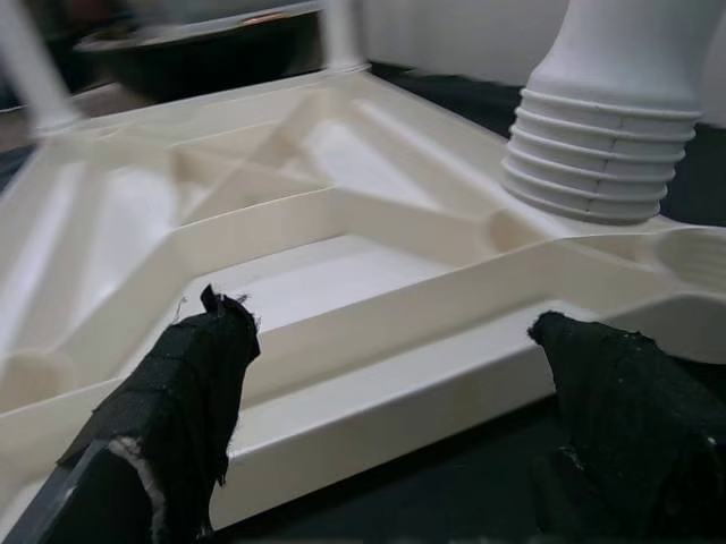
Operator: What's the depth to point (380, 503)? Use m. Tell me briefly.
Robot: Point (380, 503) sits 0.140 m from the camera.
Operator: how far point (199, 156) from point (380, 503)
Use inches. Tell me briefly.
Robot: Going straight from point (199, 156) to point (380, 503) covers 11.6 in.
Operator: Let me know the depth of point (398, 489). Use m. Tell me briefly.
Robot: Point (398, 489) has a depth from the camera of 0.144 m.
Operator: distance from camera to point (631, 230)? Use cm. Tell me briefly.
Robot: The distance between the lens and point (631, 230) is 18.4 cm.
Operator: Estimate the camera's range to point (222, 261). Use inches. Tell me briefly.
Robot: From the lens, point (222, 261) is about 9.9 in away.
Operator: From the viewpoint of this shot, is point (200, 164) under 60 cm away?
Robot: yep
